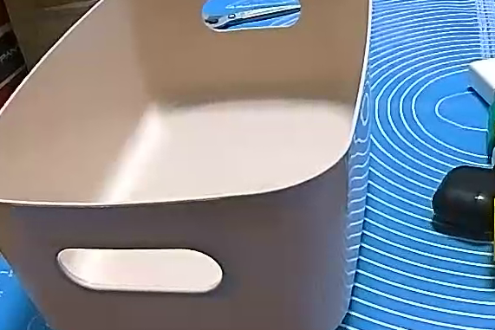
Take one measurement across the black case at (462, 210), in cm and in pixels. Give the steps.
Physical span ≈ 4.6 cm
Edges: (457, 236), (473, 166)
Span in the image = √((473 - 457)² + (236 - 166)²) = 72 px
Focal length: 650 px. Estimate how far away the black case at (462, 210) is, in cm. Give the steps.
Depth = focal length · physical span / span in the image = 650 · 4.6 / 72 = 41.5 cm
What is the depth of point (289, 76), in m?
0.52
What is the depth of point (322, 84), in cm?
51.1
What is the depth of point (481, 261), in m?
0.37
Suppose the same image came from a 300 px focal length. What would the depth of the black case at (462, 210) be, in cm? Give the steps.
Depth = focal length · physical span / span in the image = 300 · 4.6 / 72 = 19.2 cm
